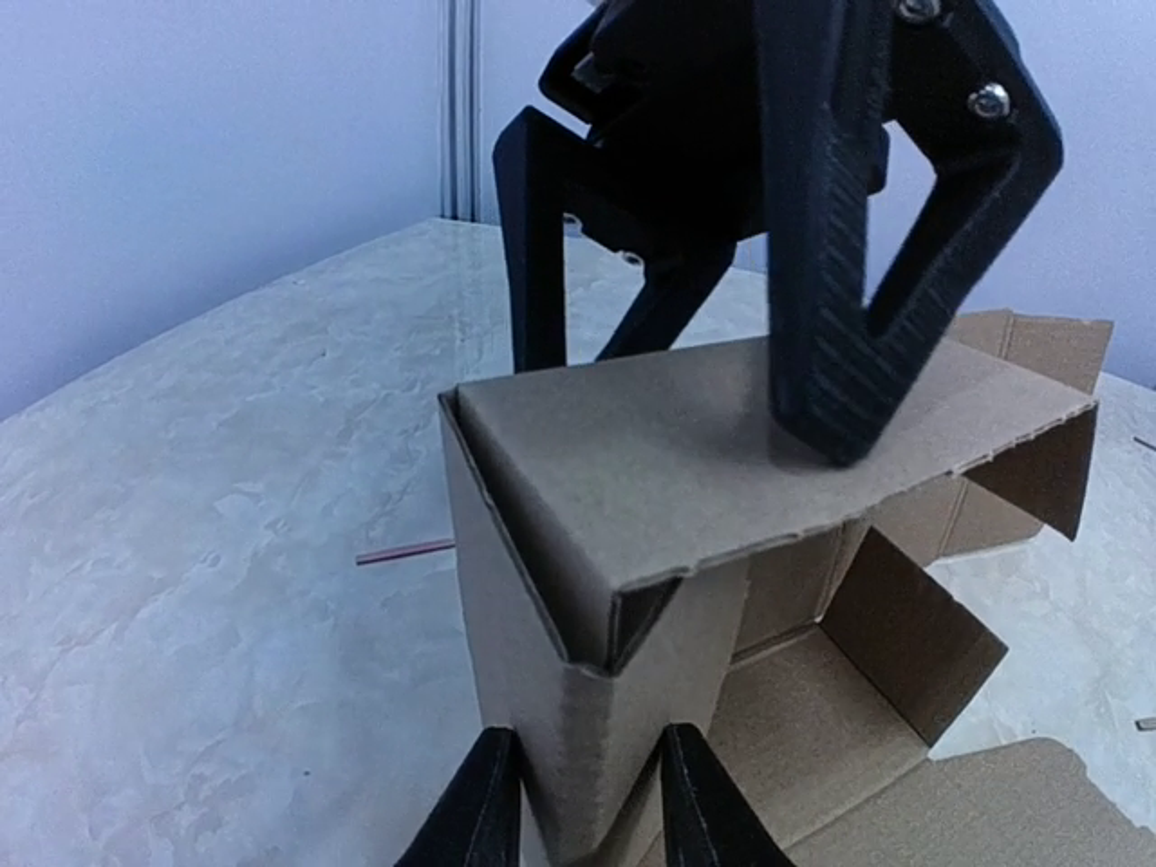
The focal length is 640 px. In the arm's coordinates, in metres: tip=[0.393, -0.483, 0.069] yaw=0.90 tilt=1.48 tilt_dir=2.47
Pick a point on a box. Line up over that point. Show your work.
Box: at (656, 550)
Spot straight below the gripper: (587, 750)
Offset right in the picture ≈ 0.006 m
Offset up in the picture ≈ -0.006 m, ignoring height (the point only appears above the landing spot because of the viewpoint)
Picture right, in the arm's axes = (cos(yaw), sin(yaw)) = (cos(0.90), sin(0.90)) = (0.622, 0.783)
Picture up, in the arm's axes = (-sin(yaw), cos(yaw)) = (-0.783, 0.622)
Move = offset right × picture right + offset up × picture up = 0.006 × (0.622, 0.783) + (-0.006) × (-0.783, 0.622) = (0.008, 0.001) m
New position = tip + move = (0.393, -0.483) + (0.008, 0.001) = (0.401, -0.482) m
Length of the move = √(0.008² + 0.001²) = 0.008 m
Lined up already (within 0.02 m)? 0.008 < 0.02, so yes
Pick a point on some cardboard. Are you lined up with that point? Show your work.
Cardboard: at (949, 515)
Spot straight below the gripper: (587, 750)
Offset right in the picture ≈ 0.135 m
Offset up in the picture ≈ 0.106 m
Picture right, in the arm's axes = (cos(yaw), sin(yaw)) = (cos(0.90), sin(0.90)) = (0.622, 0.783)
Picture up, in the arm's axes = (-sin(yaw), cos(yaw)) = (-0.783, 0.622)
Move = offset right × picture right + offset up × picture up = 0.135 × (0.622, 0.783) + 0.106 × (-0.783, 0.622) = (0.001, 0.172) m
New position = tip + move = (0.393, -0.483) + (0.001, 0.172) = (0.394, -0.311) m
Length of the move = √(0.001² + 0.172²) = 0.172 m
Lined up (within 0.02 m)? 0.172 ≥ 0.02, so no
